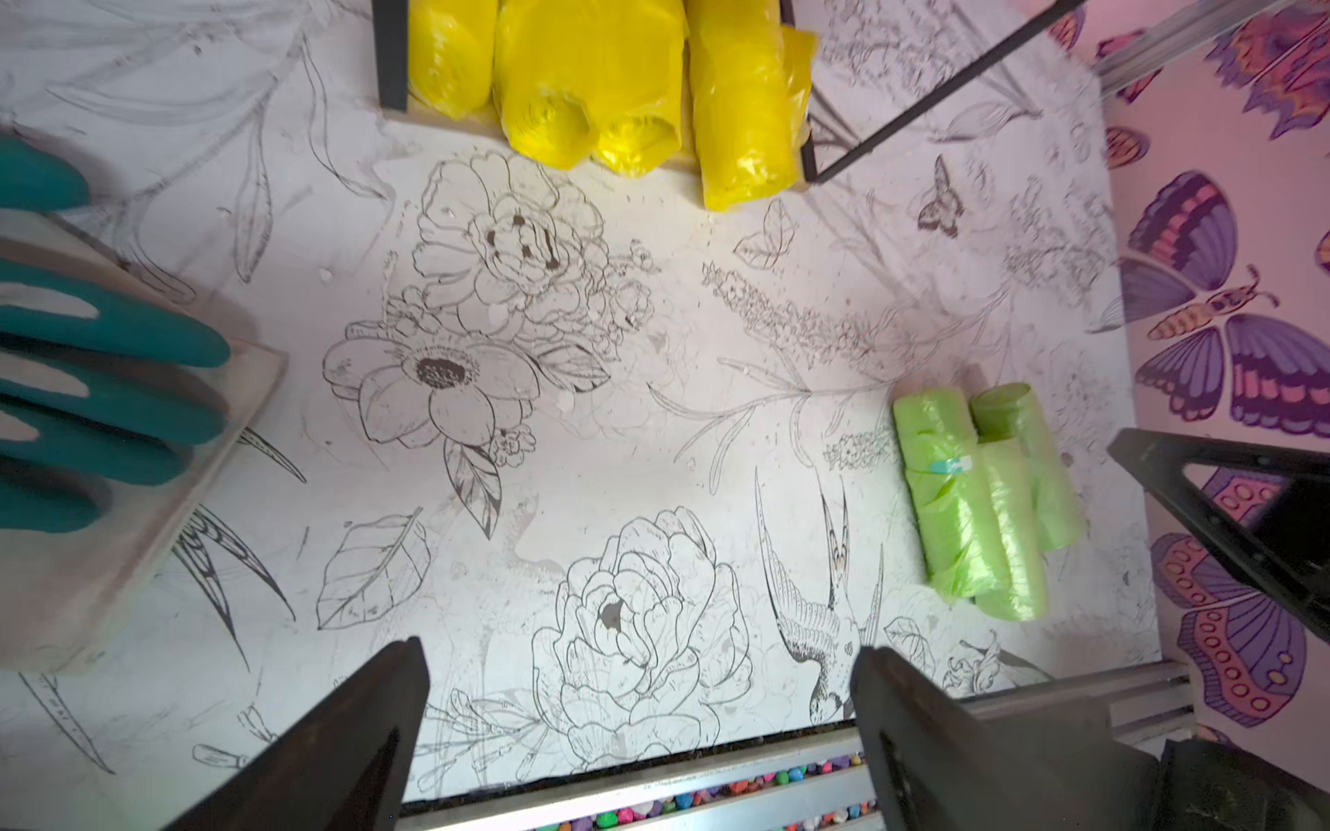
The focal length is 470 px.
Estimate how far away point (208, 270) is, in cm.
20.1
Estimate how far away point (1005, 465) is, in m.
0.365
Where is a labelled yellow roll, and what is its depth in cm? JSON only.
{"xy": [459, 36], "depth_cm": 20.3}
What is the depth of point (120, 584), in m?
0.173
